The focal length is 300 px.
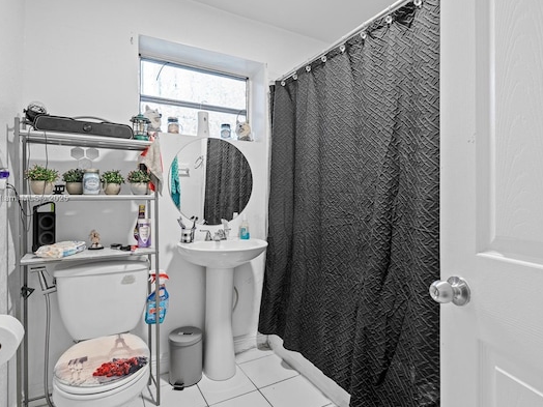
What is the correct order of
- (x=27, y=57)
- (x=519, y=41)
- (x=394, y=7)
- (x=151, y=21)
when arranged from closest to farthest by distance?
(x=519, y=41) < (x=394, y=7) < (x=27, y=57) < (x=151, y=21)

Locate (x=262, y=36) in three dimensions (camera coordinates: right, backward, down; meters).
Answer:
(-0.07, -2.35, -1.31)

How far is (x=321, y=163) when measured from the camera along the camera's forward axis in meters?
1.78

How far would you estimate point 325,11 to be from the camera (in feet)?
7.23

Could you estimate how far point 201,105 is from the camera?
2324mm

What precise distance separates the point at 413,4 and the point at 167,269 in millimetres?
1970

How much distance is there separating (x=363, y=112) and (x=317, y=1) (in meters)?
1.16

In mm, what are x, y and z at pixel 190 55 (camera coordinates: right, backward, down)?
(-599, -2199, -1088)

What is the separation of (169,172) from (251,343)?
1.43m

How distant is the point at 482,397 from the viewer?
2.27 feet

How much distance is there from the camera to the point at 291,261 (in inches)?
80.9

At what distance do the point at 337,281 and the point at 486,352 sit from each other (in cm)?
96

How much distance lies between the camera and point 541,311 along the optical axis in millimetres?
576

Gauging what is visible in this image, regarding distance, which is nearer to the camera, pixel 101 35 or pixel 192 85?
pixel 101 35

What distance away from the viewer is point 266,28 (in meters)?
2.36

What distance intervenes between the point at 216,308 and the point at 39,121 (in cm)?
143

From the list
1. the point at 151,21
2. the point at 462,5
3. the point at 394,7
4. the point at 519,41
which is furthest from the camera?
the point at 151,21

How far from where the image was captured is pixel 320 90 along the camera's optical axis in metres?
1.80

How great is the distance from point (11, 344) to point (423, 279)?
1.36 metres

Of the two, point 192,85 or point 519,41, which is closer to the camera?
point 519,41

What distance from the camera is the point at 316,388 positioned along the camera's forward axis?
6.09ft

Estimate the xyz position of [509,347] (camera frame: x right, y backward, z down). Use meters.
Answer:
(0.49, -0.63, 0.29)

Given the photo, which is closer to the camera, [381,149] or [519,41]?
[519,41]
